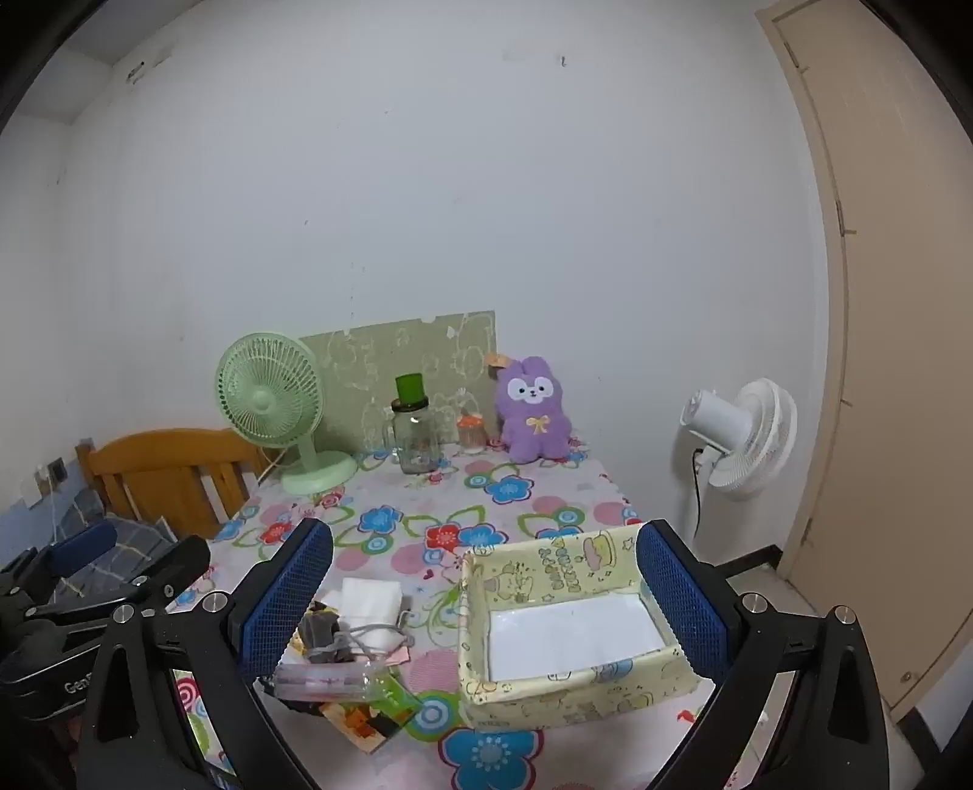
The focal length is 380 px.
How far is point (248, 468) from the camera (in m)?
0.831
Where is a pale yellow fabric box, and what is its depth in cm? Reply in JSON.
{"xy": [542, 572], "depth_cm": 33.9}
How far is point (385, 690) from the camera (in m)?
0.230
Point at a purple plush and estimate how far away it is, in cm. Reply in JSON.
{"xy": [528, 391], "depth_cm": 73.0}
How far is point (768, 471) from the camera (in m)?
0.586
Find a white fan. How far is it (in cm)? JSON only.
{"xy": [748, 434], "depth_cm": 66.3}
